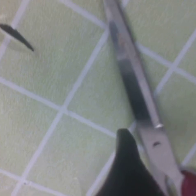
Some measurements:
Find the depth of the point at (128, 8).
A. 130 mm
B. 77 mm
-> A.
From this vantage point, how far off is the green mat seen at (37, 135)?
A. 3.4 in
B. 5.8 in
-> B.
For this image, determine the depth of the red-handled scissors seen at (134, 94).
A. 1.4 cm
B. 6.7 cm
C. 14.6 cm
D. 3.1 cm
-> C.
